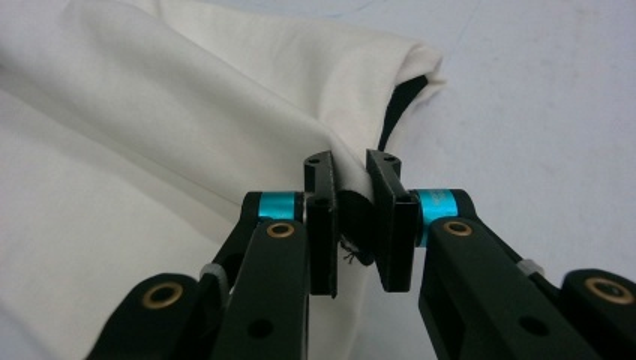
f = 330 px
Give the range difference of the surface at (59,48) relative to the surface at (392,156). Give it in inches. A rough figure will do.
3in

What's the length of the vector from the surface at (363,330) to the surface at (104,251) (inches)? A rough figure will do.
5in

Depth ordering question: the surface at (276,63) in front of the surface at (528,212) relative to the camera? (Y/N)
N

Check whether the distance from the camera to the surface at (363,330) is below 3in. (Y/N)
N

